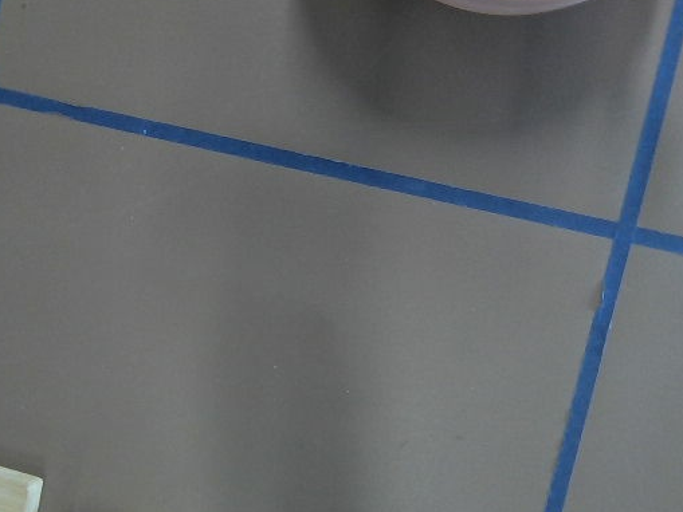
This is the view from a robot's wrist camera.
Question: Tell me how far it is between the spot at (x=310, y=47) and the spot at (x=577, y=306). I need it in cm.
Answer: 21.6

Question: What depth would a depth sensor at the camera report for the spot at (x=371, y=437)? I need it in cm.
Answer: 37.0

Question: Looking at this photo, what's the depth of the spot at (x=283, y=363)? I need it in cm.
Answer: 37.3

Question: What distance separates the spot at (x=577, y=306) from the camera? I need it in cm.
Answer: 35.9

